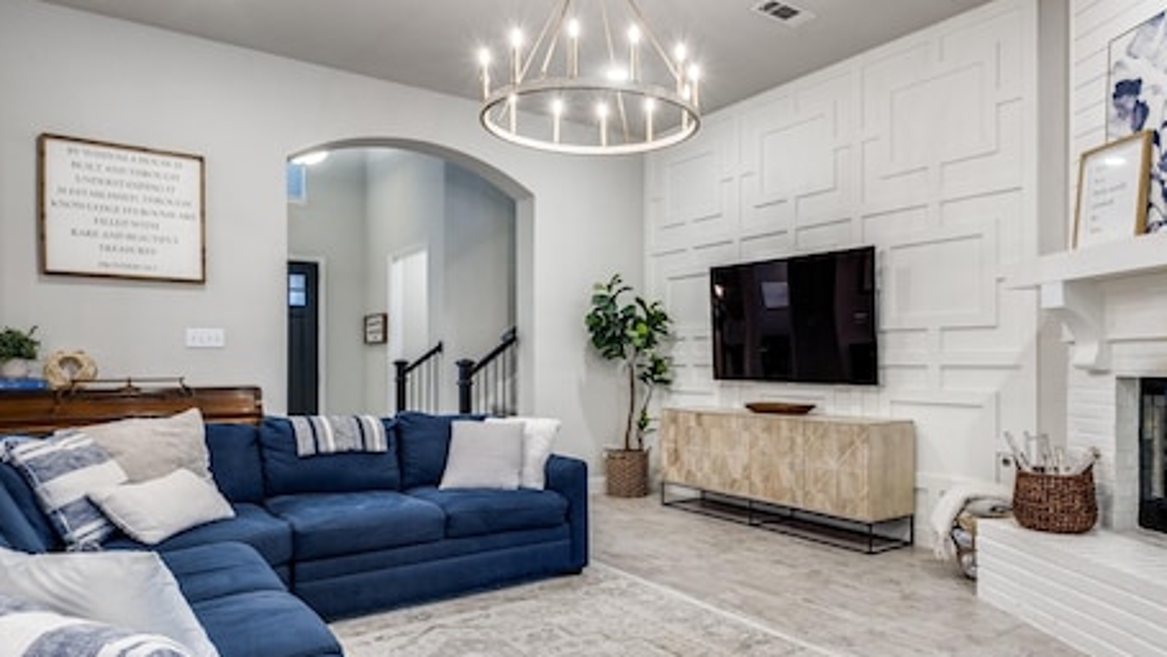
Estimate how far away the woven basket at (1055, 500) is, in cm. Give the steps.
Opposite edges: (1011, 500), (1097, 500)
Real span: about 35.7 cm
Apparent span = 1097 - 1011 = 86 px
Focal length: about 810 px
Distance from the camera = focal length * real span / apparent span = 810 * 35.7 / 86 = 336.2 cm
